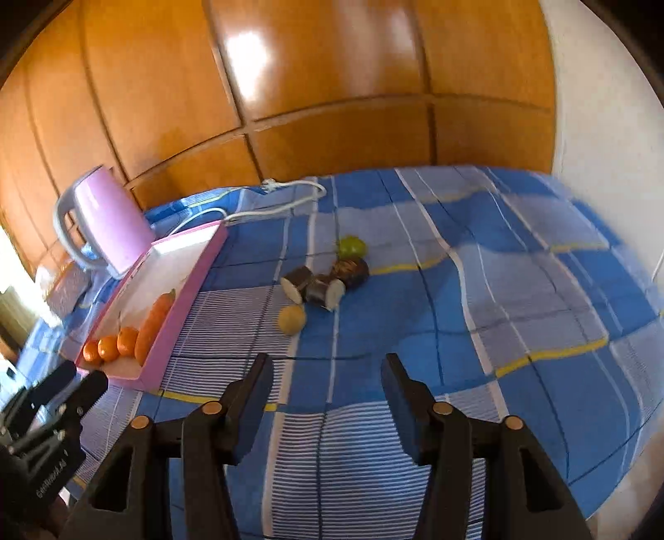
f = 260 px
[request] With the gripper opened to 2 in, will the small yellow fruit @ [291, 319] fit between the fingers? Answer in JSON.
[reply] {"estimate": true}
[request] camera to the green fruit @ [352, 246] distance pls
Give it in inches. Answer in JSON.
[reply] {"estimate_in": 11.2}
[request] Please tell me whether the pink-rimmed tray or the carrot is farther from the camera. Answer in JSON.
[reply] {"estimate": "pink-rimmed tray"}
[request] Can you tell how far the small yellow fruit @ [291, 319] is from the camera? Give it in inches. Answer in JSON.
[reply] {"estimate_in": 9.1}
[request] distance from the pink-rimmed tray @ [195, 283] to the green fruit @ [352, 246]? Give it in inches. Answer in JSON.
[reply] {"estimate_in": 8.1}
